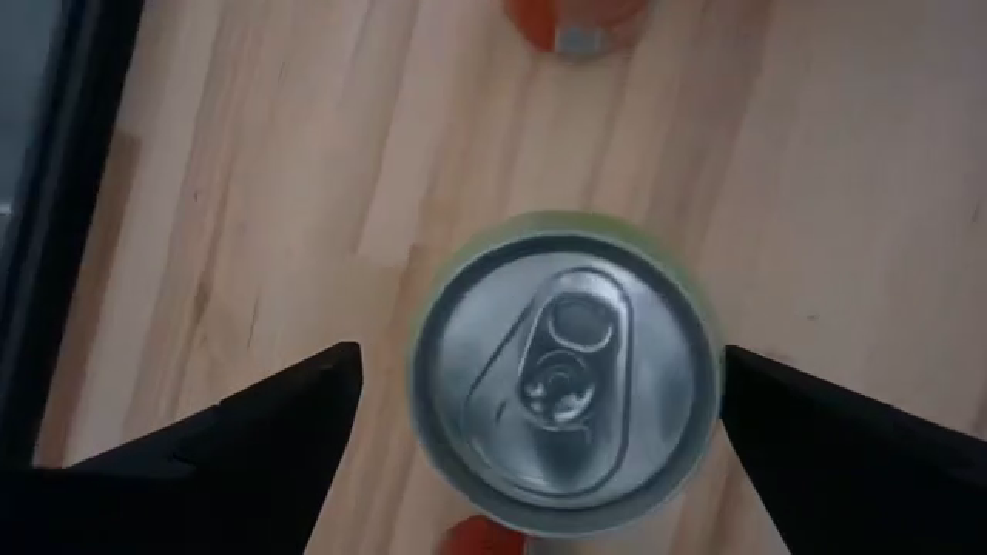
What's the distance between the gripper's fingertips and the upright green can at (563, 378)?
Roughly 1 in.

